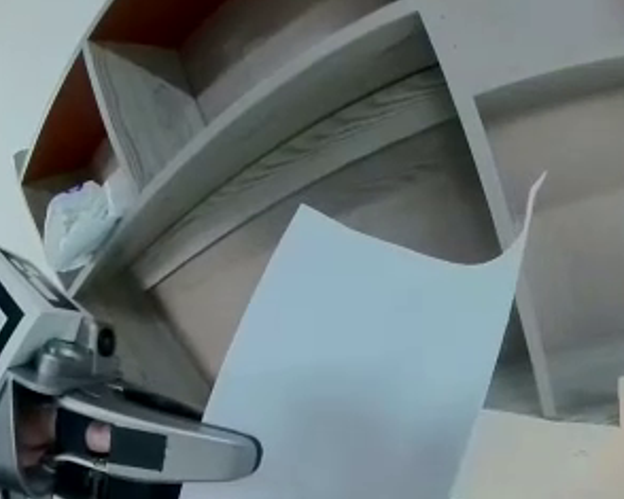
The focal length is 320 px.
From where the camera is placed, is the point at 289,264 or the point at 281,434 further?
the point at 289,264

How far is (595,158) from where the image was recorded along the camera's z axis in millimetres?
235

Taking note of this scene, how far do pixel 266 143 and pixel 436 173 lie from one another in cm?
17.9

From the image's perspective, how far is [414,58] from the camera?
0.861ft

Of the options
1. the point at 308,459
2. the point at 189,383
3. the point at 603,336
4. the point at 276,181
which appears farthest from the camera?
the point at 189,383

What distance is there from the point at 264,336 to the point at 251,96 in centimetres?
17.9

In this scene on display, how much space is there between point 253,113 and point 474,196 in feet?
0.71

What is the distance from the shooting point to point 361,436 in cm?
14.0

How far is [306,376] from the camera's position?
0.543 feet

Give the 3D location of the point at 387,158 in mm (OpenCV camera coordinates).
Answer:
(75, -99, 347)

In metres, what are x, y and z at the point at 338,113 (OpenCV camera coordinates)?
(0.021, -0.140, 0.344)

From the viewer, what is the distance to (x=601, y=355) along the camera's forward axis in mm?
225

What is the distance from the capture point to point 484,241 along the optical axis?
1.023 ft

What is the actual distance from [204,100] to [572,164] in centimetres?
44.2

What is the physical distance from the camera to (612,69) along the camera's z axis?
154 millimetres

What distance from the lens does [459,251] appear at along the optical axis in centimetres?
33.0

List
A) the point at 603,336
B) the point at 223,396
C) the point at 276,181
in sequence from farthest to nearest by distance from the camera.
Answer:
the point at 276,181, the point at 603,336, the point at 223,396

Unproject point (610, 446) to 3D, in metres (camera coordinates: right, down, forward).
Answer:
(0.208, 0.136, 0.130)

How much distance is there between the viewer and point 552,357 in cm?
26.9

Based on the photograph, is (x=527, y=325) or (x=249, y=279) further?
(x=249, y=279)

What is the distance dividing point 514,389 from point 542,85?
278 millimetres

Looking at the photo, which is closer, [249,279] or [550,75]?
[550,75]

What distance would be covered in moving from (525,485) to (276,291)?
0.22m
